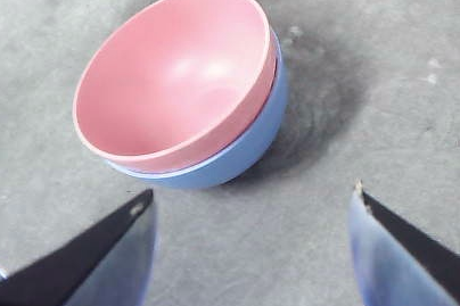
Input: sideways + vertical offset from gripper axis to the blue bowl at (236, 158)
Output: Left: 1.0 centimeters / down: 6.9 centimeters.
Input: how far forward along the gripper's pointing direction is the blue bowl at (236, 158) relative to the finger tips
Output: Approx. 15.7 centimeters.
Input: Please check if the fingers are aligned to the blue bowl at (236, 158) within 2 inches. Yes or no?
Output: No.
